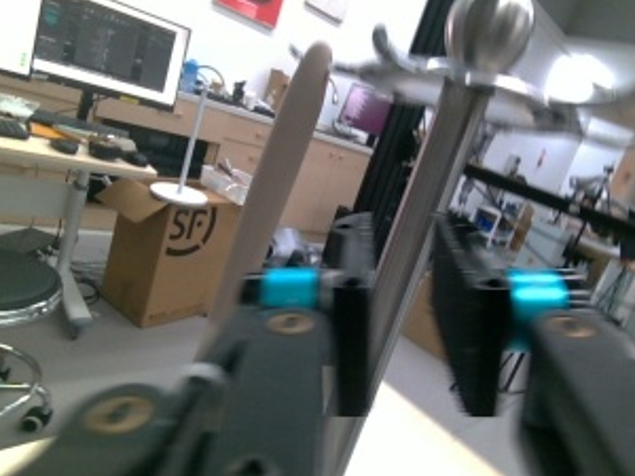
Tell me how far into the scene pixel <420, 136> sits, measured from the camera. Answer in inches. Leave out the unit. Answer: 53.2
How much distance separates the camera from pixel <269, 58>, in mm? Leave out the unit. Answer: 3199
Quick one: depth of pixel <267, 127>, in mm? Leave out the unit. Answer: 2936
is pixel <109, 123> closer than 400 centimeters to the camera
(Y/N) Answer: Y
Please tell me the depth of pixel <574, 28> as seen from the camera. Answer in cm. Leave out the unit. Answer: 531.0
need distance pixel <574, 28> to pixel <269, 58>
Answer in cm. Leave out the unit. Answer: 428.2
